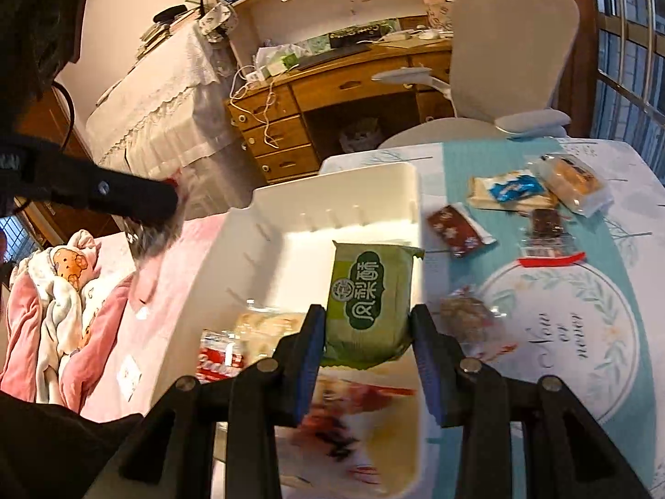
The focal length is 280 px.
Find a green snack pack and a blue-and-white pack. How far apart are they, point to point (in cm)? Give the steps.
Green snack pack: pixel (369, 295), depth ≈ 12.1 cm
Blue-and-white pack: pixel (509, 191), depth ≈ 32.1 cm
Offset in the image plane ≈ 19.8 cm
Depth offset = 32.1 − 12.1 = 20.0 cm
Distance = √(offset in the image plane² + depth offset²) = √(19.8² + 20.0²) = 28.1 cm
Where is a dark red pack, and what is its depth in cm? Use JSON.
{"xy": [455, 230], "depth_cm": 32.3}
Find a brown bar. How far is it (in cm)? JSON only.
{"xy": [545, 227], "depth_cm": 29.1}
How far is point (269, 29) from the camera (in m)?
1.226
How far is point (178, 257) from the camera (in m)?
0.677
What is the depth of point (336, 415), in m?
0.143
